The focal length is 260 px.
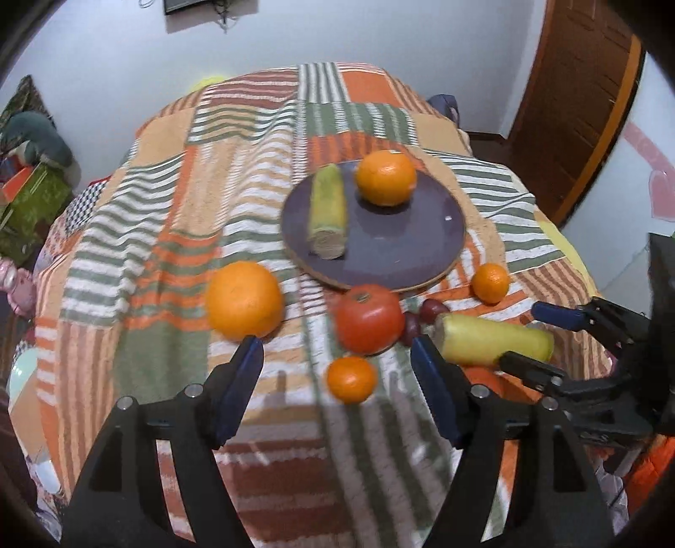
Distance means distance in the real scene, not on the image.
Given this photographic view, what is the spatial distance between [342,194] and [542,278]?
0.250 m

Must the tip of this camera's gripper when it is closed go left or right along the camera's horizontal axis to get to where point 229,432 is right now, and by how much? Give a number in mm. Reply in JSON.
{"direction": "left", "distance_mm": 36}

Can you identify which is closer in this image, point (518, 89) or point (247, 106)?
point (247, 106)

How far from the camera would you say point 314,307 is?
210 millimetres

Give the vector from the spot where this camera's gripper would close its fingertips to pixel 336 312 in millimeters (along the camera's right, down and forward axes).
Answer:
(-1, -7, 49)

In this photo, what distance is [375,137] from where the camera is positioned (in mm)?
378

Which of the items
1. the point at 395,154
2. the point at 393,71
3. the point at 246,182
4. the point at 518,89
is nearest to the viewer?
the point at 395,154

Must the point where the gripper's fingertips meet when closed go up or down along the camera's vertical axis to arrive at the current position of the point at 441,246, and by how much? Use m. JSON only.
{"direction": "up", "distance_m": 0.060}

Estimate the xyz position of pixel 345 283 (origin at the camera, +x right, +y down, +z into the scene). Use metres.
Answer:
(0.006, 0.010, 0.210)

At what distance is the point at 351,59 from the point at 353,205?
1.229m

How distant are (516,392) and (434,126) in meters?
0.481

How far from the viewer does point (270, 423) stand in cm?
15.2

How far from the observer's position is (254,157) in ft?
1.051

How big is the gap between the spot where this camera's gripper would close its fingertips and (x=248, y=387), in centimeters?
5.4

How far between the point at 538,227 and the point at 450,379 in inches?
13.75

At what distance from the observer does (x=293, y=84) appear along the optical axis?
0.445 metres

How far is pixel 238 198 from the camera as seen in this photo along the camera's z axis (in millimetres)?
272

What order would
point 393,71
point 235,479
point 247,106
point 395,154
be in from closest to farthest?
point 235,479
point 395,154
point 247,106
point 393,71

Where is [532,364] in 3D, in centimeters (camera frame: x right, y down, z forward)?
(12.7, 6.1, 12.6)

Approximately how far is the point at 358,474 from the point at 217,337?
0.497 feet

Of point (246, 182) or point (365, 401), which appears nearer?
point (365, 401)

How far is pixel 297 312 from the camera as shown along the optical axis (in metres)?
0.207

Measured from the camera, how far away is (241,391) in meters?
0.083

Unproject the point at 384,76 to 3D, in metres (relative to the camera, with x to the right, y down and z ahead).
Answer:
(0.117, -0.490, 0.510)

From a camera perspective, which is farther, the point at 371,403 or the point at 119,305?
the point at 119,305

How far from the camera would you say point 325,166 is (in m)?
0.274

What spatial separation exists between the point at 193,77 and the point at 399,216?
1223 mm
